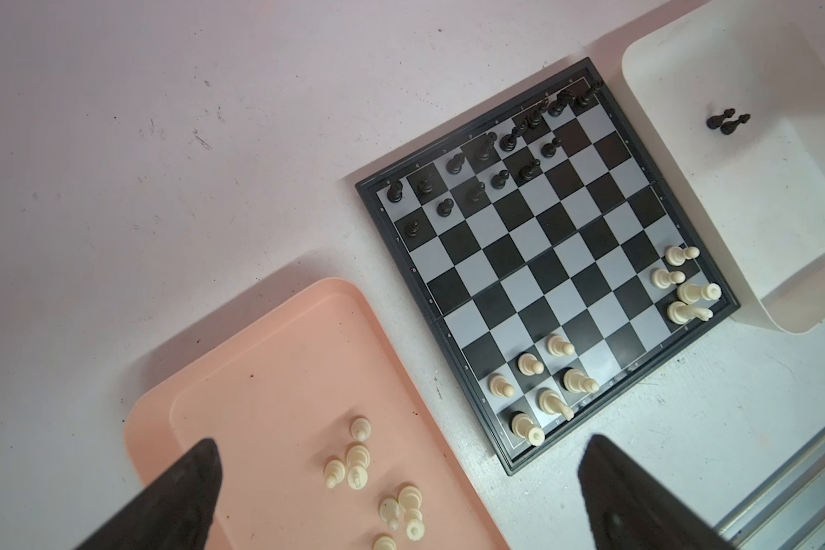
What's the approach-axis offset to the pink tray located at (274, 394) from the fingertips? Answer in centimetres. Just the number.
15.5
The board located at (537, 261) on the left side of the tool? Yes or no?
no
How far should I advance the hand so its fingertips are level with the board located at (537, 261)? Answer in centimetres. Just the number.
21.1
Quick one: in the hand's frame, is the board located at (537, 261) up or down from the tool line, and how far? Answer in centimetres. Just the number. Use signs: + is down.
5.4
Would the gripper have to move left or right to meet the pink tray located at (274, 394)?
left
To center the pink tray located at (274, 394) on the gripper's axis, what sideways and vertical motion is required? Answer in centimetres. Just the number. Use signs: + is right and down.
[-9.7, 13.6]
